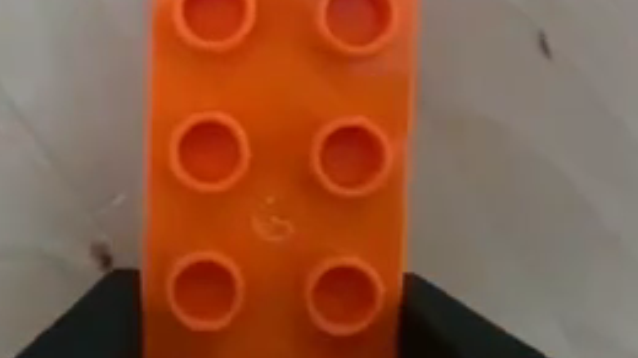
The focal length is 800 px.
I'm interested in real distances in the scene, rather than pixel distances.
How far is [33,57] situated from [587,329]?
0.102m

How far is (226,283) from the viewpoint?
96mm

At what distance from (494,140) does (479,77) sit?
1.1 cm

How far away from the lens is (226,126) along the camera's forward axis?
0.311ft

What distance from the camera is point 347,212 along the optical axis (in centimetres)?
9.7

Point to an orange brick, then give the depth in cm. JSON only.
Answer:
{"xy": [271, 204], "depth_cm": 9.6}

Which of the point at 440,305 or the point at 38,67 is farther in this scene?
the point at 38,67

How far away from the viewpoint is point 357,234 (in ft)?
0.320

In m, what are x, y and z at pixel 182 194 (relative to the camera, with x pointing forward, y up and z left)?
(0.095, -0.002, 0.017)

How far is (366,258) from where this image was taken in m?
0.098

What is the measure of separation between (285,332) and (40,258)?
0.169ft

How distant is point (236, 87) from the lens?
9.5 cm

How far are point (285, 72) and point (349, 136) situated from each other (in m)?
0.011

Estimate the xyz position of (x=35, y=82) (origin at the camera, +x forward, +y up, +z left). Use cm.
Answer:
(12.6, 1.6, 4.7)

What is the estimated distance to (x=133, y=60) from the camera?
128 millimetres

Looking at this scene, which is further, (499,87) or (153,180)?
(499,87)

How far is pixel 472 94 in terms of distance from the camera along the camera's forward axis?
135 millimetres

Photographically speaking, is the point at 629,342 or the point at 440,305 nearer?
the point at 440,305
